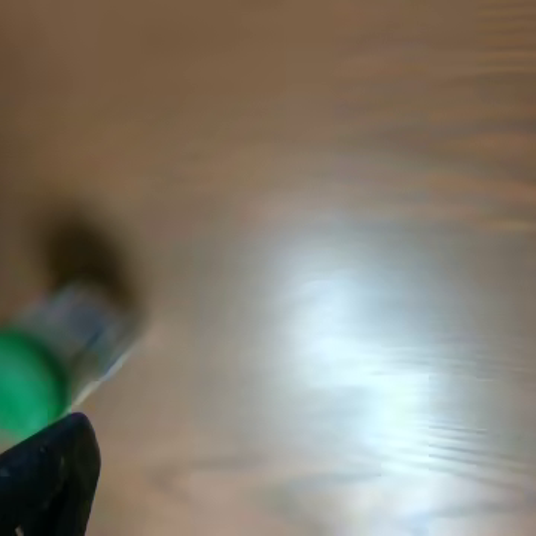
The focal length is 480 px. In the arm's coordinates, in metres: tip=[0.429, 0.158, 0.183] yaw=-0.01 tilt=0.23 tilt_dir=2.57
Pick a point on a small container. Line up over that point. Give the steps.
Small container: at (24, 371)
Going straight down, the gripper lands at: (397, 227)
Gap right in the image ≈ -0.195 m
Gap up in the image ≈ -0.075 m
Image right, in the arm's axes = (cos(yaw), sin(yaw)) = (cos(-0.01), sin(-0.01)) = (1.000, -0.010)
Image up, in the arm's axes = (-sin(yaw), cos(yaw)) = (0.010, 1.000)
Move = gap right × image right + gap up × image up = -0.195 × (1.000, -0.010) + (-0.075) × (0.010, 1.000) = (-0.196, -0.073) m
New position = tip + move = (0.429, 0.158) + (-0.196, -0.073) = (0.233, 0.085) m
Distance to move = √((-0.196)² + (-0.073)²) = 0.209 m
Lined up already (within 0.02 m)? 0.209 ≥ 0.02, so no
